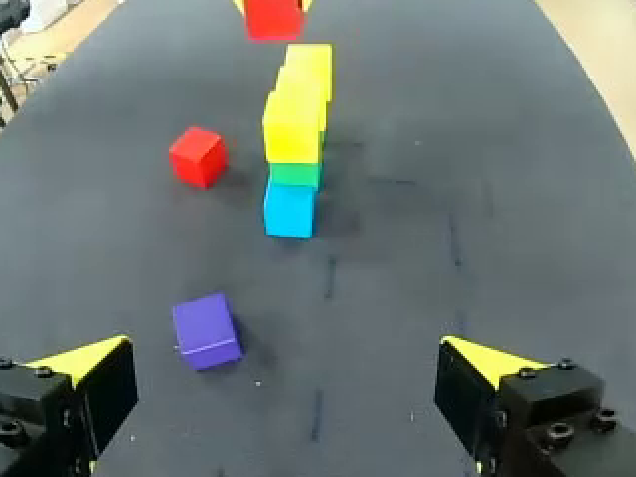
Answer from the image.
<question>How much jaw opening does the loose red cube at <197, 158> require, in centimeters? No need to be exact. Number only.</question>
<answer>4</answer>
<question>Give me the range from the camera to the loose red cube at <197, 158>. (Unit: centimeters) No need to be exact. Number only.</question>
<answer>30</answer>
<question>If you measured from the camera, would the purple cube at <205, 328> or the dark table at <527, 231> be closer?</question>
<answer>purple cube</answer>
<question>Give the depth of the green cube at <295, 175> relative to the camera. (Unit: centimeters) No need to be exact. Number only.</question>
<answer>26</answer>
